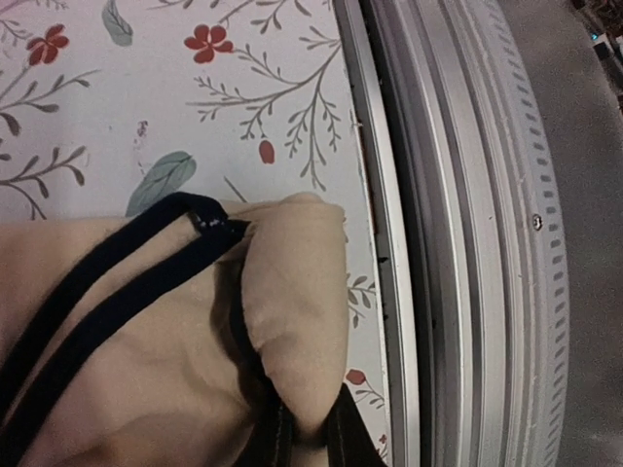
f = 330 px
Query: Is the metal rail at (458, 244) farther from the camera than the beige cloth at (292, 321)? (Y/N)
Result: Y
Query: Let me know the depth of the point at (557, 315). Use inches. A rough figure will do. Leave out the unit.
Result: 7
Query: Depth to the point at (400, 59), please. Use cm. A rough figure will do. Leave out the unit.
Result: 15
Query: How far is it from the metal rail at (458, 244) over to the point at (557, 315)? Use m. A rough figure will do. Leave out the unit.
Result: 0.12
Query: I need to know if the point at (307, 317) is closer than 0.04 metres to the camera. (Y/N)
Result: N
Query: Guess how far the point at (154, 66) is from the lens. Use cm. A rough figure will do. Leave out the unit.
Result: 10
